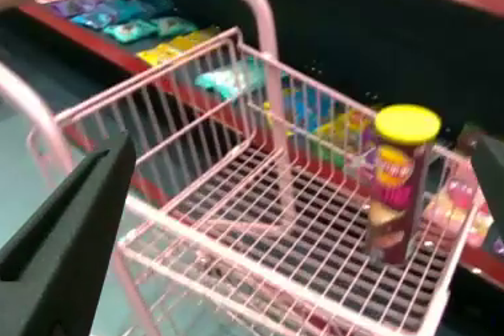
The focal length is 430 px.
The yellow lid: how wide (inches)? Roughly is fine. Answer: around 3 in
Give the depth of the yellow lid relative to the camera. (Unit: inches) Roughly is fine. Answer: around 19 in
